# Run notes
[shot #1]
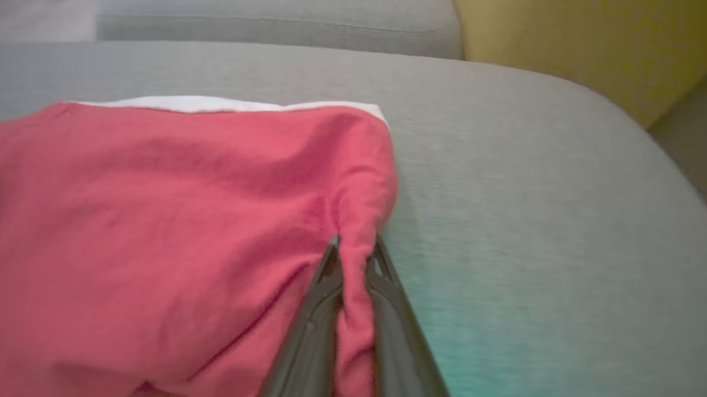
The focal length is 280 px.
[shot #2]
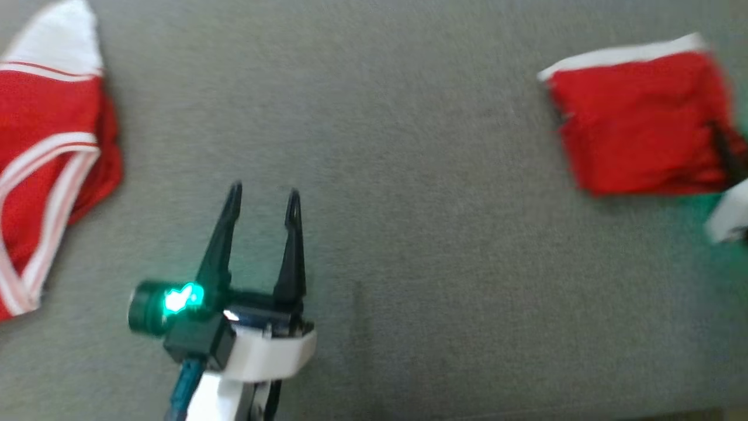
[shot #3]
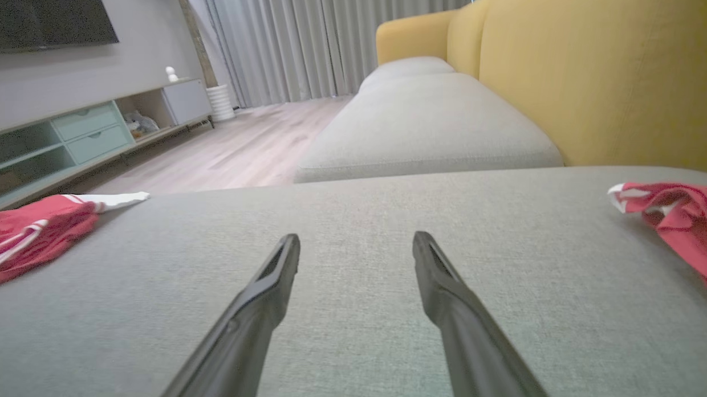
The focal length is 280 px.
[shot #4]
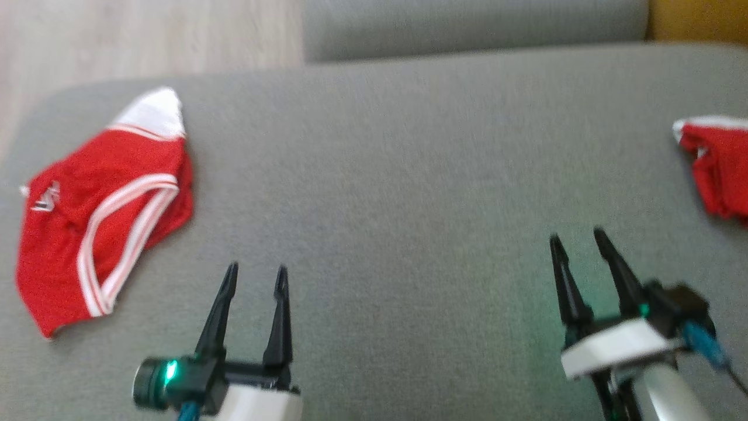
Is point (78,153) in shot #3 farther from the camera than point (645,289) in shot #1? yes
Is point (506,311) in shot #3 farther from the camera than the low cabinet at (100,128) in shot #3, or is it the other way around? low cabinet at (100,128) in shot #3
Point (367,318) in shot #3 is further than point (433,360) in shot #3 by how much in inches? 1.1
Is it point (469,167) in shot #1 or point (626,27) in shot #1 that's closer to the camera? point (469,167) in shot #1
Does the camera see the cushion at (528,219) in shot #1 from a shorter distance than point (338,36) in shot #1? yes
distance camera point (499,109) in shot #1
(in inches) 9.7
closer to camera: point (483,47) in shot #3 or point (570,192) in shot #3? point (570,192) in shot #3
